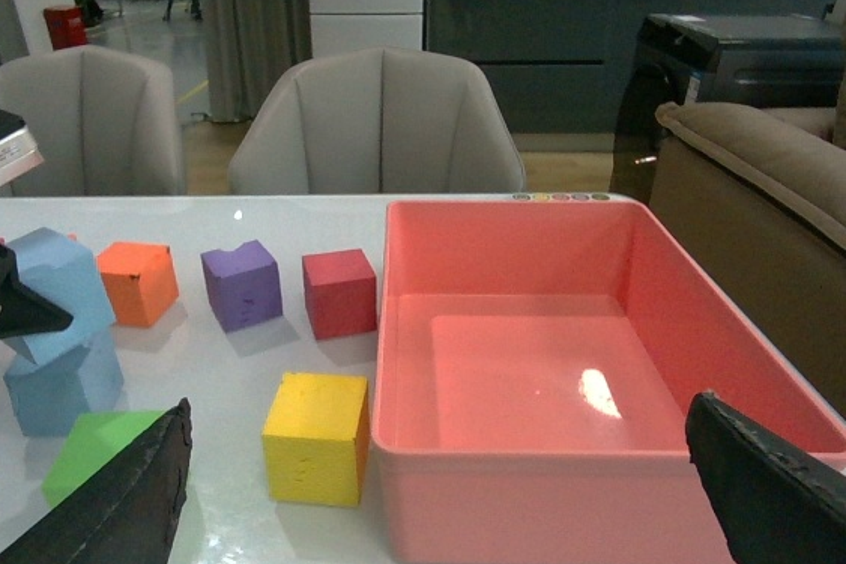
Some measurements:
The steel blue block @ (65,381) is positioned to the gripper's left.
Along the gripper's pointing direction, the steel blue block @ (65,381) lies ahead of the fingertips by 26.1 centimetres.
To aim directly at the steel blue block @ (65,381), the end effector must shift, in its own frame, down.
